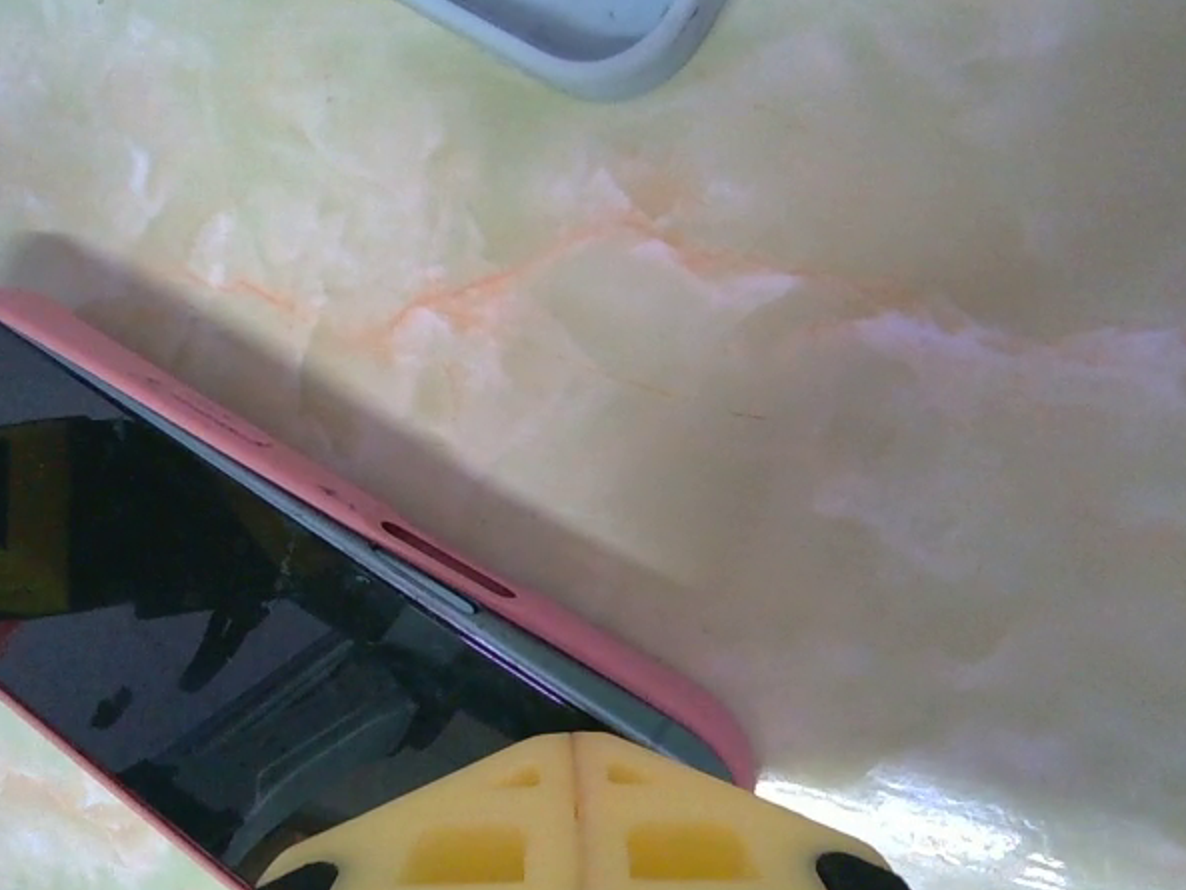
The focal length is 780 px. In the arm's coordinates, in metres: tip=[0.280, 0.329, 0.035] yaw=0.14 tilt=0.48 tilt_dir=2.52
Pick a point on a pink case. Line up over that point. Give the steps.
Pink case: at (33, 317)
Going straight down, the gripper lands at: (628, 703)
Gap right in the image ≈ -0.095 m
Gap up in the image ≈ 0.059 m
Image right, in the arm's axes = (cos(yaw), sin(yaw)) = (cos(0.14), sin(0.14)) = (0.990, 0.140)
Image up, in the arm's axes = (-sin(yaw), cos(yaw)) = (-0.140, 0.990)
Move = gap right × image right + gap up × image up = -0.095 × (0.990, 0.140) + 0.059 × (-0.140, 0.990) = (-0.102, 0.045) m
New position = tip + move = (0.280, 0.329) + (-0.102, 0.045) = (0.178, 0.374) m
Distance to move = √((-0.102)² + 0.045²) = 0.111 m
Lined up to begin with (within 0.02 m)? 0.111 ≥ 0.02, so no
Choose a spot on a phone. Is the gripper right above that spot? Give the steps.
Phone: at (247, 647)
Going straight down, the gripper lands at: (628, 703)
Gap right in the image ≈ -0.057 m
Gap up in the image ≈ 0.007 m
Image right, in the arm's axes = (cos(yaw), sin(yaw)) = (cos(0.14), sin(0.14)) = (0.990, 0.140)
Image up, in the arm's axes = (-sin(yaw), cos(yaw)) = (-0.140, 0.990)
Move = gap right × image right + gap up × image up = -0.057 × (0.990, 0.140) + 0.007 × (-0.140, 0.990) = (-0.057, -0.001) m
New position = tip + move = (0.280, 0.329) + (-0.057, -0.001) = (0.223, 0.328) m
Distance to move = √((-0.057)² + (-0.001)²) = 0.057 m
Lined up (within 0.02 m)? 0.057 ≥ 0.02, so no
